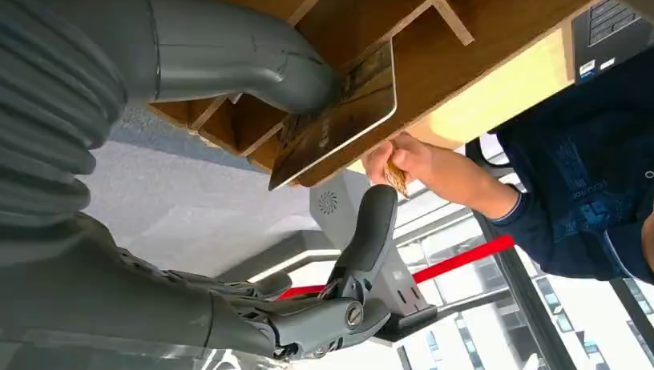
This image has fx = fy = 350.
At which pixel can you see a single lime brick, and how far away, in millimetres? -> no single lime brick in this image
The point at column 349, row 204 is how far from the camera in millimetres? -> 1197
